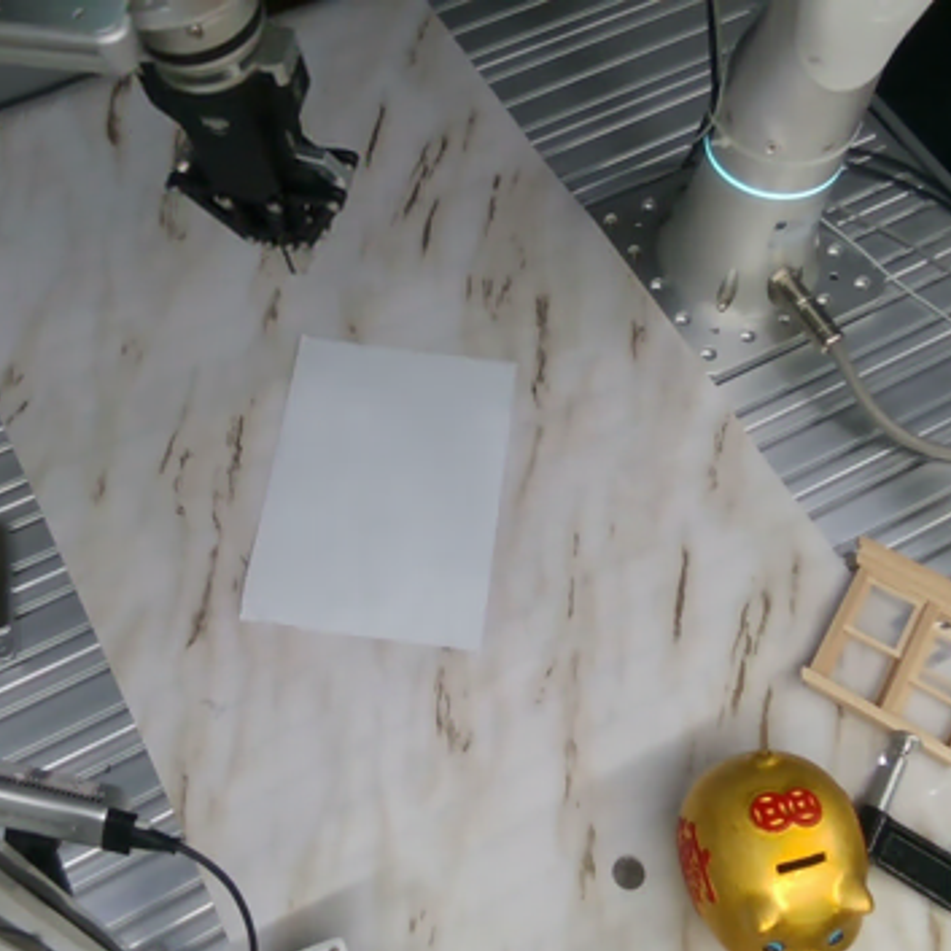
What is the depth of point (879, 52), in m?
0.945
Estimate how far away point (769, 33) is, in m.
0.959
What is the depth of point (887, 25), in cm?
91.6
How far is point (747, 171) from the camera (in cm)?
106.4
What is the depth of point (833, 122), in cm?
100.3
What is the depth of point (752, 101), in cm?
100.7
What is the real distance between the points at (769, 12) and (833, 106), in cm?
9.3
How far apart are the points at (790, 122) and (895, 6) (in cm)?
12.5
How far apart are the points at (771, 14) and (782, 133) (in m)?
0.101
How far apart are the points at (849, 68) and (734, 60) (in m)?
0.105
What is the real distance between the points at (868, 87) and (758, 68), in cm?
8.9
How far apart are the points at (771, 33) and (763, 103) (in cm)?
6.1
